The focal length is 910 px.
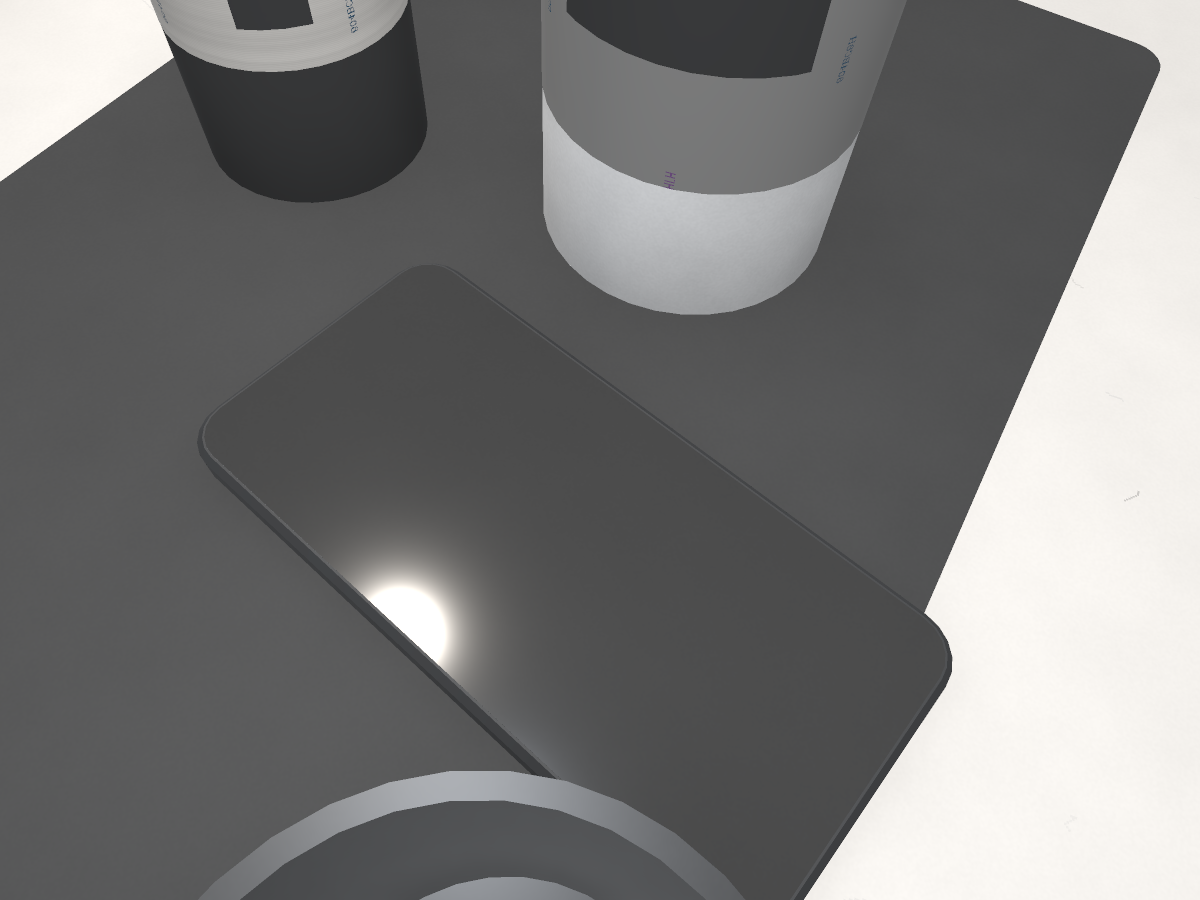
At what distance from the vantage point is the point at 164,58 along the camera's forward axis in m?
0.269

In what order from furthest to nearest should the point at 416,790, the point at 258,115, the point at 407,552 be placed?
the point at 258,115 → the point at 407,552 → the point at 416,790

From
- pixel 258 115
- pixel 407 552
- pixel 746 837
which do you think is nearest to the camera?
pixel 746 837

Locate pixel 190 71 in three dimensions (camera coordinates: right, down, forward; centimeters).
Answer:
(-9.7, -9.0, 21.5)

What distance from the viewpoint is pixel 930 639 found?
0.178 metres

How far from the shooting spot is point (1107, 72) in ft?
0.938

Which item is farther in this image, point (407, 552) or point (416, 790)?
point (407, 552)

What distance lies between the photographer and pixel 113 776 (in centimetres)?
16.6

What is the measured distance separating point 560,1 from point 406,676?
135 mm

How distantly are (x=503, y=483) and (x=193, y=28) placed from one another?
12.2 centimetres

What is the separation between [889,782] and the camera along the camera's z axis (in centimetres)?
17.2

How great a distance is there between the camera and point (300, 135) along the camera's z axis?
0.223 metres

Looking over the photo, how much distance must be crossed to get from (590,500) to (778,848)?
75 millimetres

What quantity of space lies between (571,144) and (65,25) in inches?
7.17

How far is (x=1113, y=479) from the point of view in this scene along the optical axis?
0.209 m

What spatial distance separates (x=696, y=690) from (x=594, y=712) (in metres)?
0.020

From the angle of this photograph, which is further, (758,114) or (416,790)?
(758,114)

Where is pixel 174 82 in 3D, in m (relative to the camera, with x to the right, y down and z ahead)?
(-0.123, -0.107, 0.263)

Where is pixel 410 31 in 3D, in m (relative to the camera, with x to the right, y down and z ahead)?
(-0.048, -0.105, 0.228)

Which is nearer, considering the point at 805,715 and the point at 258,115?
the point at 805,715

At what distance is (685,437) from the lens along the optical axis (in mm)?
209

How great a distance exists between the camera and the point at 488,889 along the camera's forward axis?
0.509ft

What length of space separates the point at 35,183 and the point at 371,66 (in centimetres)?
10.0
